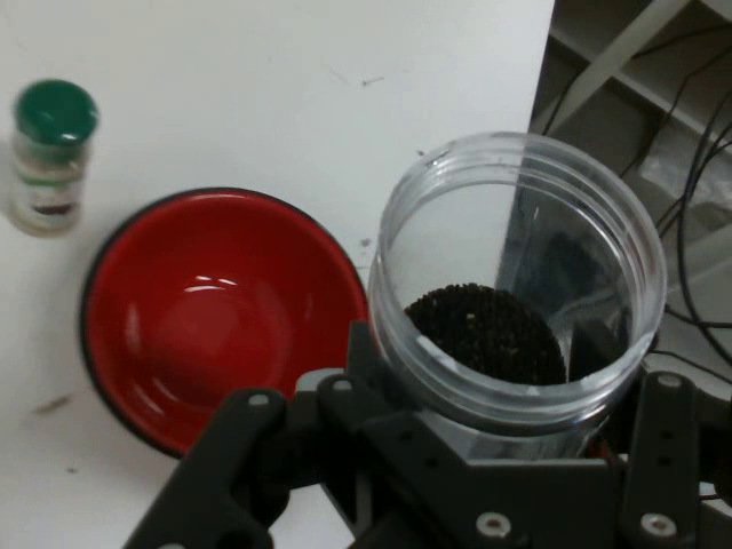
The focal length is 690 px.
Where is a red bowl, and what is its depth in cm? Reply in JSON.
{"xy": [220, 292], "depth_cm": 42.3}
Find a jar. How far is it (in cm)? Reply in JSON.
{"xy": [57, 117], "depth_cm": 32.0}
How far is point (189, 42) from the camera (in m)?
0.492
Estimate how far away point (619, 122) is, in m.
1.500
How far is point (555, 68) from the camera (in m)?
1.465
